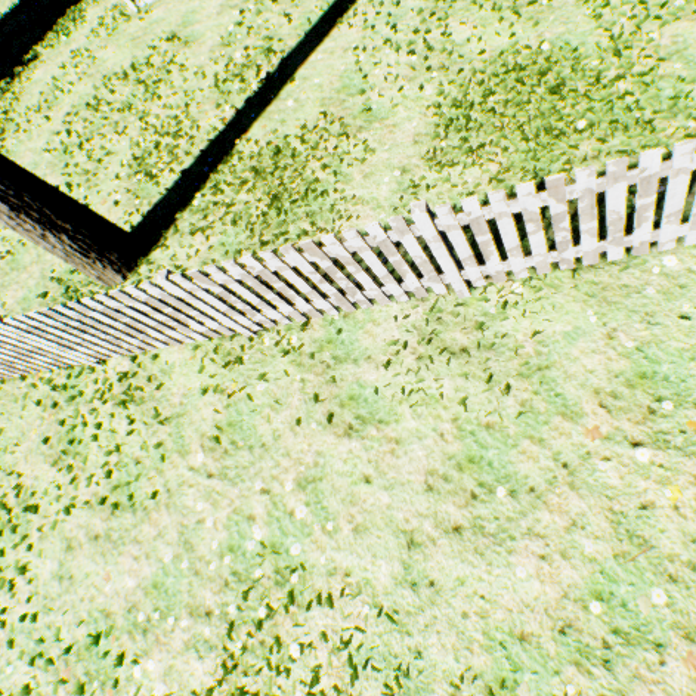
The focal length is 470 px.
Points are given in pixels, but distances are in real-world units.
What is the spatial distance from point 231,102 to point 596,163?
6036mm

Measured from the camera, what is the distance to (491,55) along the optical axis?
18.2 feet

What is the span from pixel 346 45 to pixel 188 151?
3067mm

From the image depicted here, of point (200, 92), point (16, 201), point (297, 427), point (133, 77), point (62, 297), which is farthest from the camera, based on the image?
point (133, 77)

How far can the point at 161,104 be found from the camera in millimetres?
8854

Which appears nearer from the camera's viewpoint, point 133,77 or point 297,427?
point 297,427

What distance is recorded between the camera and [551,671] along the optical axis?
3.25 meters

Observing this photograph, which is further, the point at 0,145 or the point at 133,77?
the point at 0,145

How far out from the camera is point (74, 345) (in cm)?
599

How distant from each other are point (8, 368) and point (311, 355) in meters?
4.54

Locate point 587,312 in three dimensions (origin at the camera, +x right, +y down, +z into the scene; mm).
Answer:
(2061, -309, 3868)

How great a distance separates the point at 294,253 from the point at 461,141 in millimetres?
2657

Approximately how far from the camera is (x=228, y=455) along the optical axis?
5157mm

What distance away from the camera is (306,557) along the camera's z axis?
14.3 ft

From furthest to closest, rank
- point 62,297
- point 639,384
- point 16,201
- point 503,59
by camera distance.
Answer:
1. point 62,297
2. point 16,201
3. point 503,59
4. point 639,384

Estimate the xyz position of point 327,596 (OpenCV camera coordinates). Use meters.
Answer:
(-0.14, 2.01, 4.09)

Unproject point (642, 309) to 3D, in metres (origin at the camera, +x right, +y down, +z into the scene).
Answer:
(2.46, -0.32, 3.72)

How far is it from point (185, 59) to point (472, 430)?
30.2 feet

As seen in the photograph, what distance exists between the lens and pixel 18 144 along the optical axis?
436 inches

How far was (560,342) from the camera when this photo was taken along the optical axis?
395 centimetres

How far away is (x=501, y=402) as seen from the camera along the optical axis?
4011mm

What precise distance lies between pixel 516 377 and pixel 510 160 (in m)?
2.43
